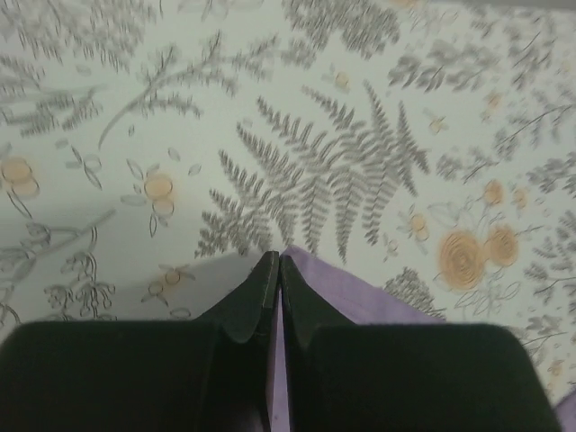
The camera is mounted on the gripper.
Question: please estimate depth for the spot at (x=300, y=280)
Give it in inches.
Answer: 4.3in.

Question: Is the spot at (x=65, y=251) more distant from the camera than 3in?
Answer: yep

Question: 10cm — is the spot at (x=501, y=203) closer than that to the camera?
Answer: nope

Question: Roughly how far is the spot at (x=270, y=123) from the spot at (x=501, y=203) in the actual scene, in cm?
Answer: The distance is about 17.9cm.

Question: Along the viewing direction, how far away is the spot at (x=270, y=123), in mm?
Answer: 192mm.

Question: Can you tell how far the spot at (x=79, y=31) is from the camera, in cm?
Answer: Its depth is about 16.2cm.

